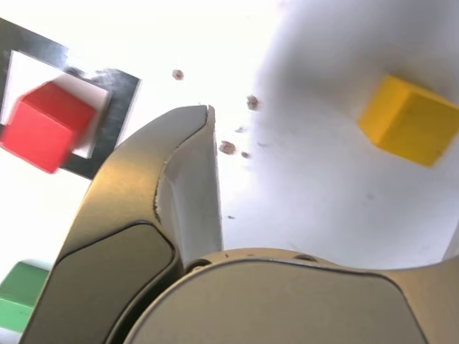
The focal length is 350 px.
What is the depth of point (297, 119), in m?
0.251
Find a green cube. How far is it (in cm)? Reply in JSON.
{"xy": [14, 298], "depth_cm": 30.2}
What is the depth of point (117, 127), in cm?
26.3
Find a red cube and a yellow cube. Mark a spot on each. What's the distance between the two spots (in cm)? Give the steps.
Red cube: at (49, 120), depth ≈ 22.0 cm
Yellow cube: at (410, 122), depth ≈ 20.5 cm
Offset in the image plane ≈ 21.8 cm
Depth offset = 22.0 - 20.5 = 1.5 cm
Straight-line distance = sqrt(offset in the image plane^2 + depth offset^2) = sqrt(21.8^2 + 1.5^2) = 21.9 cm
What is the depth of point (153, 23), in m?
0.229
